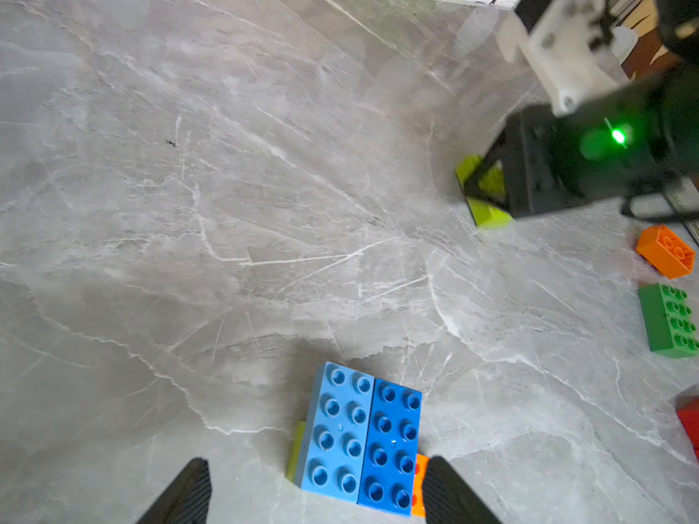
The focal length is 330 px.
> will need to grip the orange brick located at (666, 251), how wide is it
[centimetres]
Approximately 4.1 centimetres
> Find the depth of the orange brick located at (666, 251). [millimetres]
Approximately 350 millimetres
